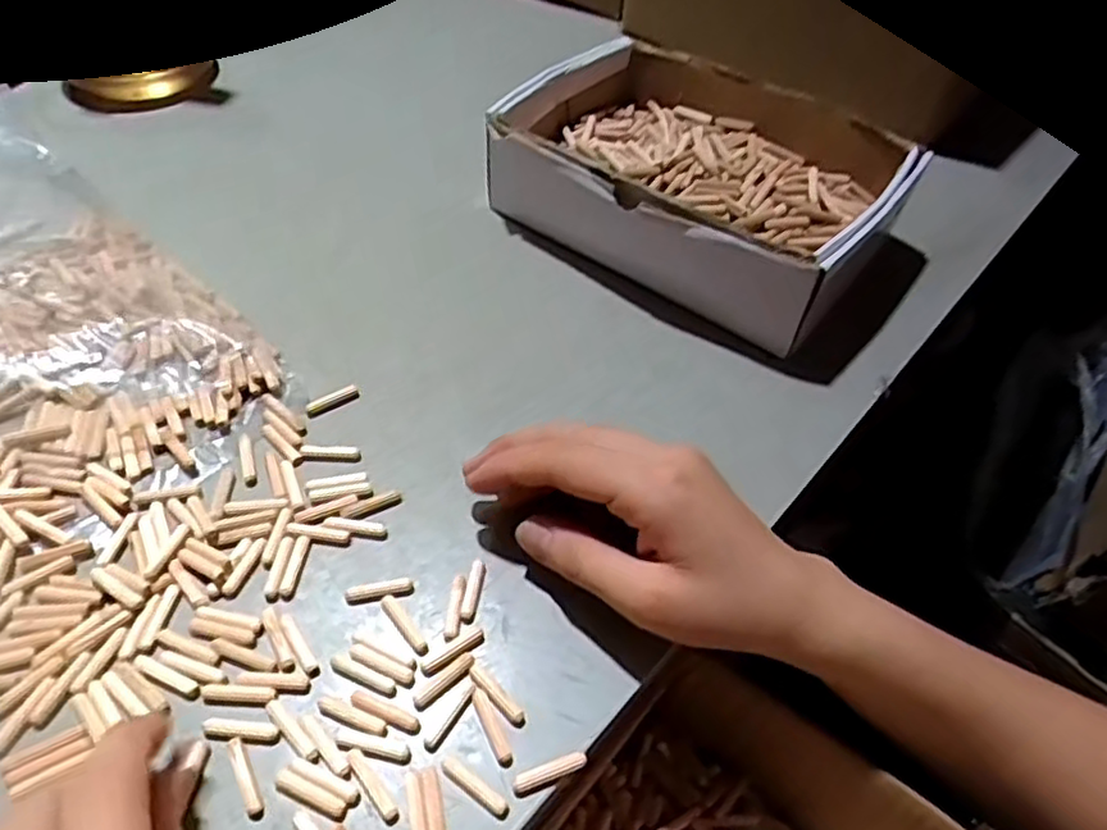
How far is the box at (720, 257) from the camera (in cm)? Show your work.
Opposite edges: (512, 89), (863, 269)
True size ≈ 28.1 cm
Size in pixels = sqrt((863 - 512)^2 + (269 - 89)^2) = 394 px
Focal length ≈ 760 px
Depth = focal length * true size / size in pixels = 760 * 28.1 / 394 = 54.2 cm
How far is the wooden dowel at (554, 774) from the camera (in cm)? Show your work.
Opposite edges: (512, 788), (587, 758)
True size ≈ 3.1 cm
Size in pixels = sqrt((587 - 512)^2 + (788 - 758)^2) = 81 px
Depth = focal length * true size / size in pixels = 760 * 3.1 / 81 = 29.1 cm
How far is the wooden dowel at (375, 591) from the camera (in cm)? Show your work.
Opposite edges: (344, 597), (414, 584)
True size ≈ 3.2 cm
Size in pixels = sqrt((414 - 344)^2 + (597 - 584)^2) = 71 px
Depth = focal length * true size / size in pixels = 760 * 3.2 / 71 = 34.3 cm
